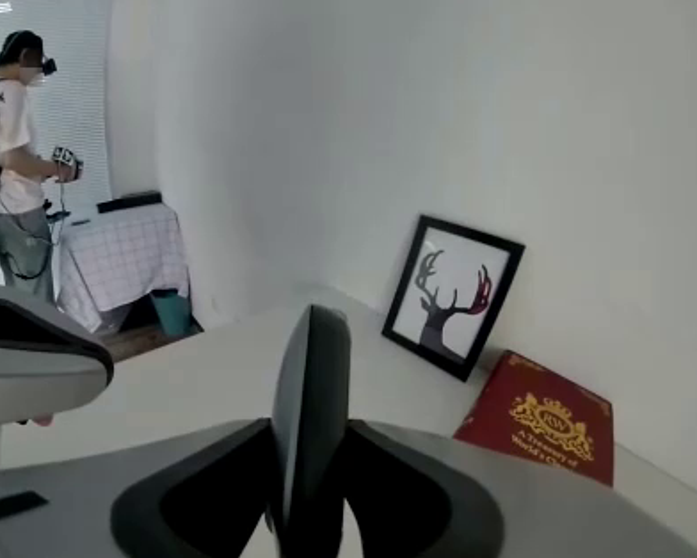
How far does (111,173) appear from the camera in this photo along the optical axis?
124.6 centimetres

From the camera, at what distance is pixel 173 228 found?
124.1 cm

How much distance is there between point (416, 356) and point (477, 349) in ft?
0.304

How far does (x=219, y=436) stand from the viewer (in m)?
0.075

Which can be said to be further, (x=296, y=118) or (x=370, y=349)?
(x=296, y=118)

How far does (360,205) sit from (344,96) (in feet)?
0.656

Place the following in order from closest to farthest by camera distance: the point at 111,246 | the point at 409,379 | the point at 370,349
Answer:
the point at 409,379, the point at 370,349, the point at 111,246

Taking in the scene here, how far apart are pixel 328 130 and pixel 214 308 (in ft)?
3.289

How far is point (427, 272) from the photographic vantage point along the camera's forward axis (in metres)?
0.393

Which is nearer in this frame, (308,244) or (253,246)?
(308,244)

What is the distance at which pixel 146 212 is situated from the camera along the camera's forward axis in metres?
1.192

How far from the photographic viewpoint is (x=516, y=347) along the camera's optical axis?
0.348m

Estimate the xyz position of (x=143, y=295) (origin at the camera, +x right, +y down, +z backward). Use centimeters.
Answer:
(-117.1, 9.0, -126.8)

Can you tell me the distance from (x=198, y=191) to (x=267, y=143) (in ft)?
1.857

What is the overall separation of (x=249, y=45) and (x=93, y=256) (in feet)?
3.843

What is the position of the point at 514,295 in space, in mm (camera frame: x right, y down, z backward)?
(226, 21, -338)

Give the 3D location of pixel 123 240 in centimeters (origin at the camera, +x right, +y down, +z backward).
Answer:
(-111.1, -20.4, -105.7)

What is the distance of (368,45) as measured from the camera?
0.367 metres

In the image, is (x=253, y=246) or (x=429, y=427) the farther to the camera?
(x=253, y=246)

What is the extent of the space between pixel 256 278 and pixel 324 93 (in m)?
0.550

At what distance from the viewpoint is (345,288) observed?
0.551 m

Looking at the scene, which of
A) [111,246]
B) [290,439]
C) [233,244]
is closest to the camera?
[290,439]

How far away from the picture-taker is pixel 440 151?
1.170 ft
